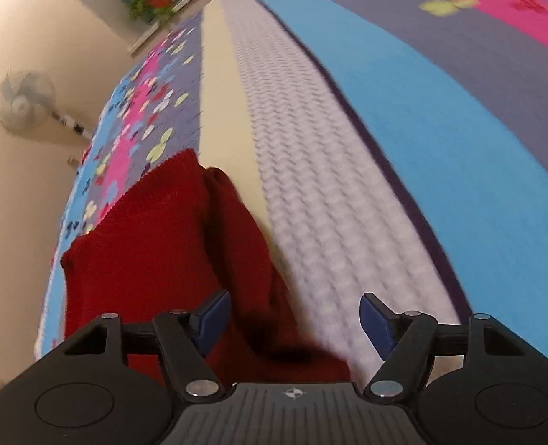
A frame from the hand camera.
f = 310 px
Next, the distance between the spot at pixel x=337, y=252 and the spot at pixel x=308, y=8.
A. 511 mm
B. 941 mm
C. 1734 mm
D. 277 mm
A
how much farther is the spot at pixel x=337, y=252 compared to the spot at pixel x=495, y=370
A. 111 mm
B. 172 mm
B
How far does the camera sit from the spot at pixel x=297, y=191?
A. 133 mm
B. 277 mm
B
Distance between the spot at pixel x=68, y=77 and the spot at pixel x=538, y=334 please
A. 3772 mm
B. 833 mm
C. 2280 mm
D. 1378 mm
C
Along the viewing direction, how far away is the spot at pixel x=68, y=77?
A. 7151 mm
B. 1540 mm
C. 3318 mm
B
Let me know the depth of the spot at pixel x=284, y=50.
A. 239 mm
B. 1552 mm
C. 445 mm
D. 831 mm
C
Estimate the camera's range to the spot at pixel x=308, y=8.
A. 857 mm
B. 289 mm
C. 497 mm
C
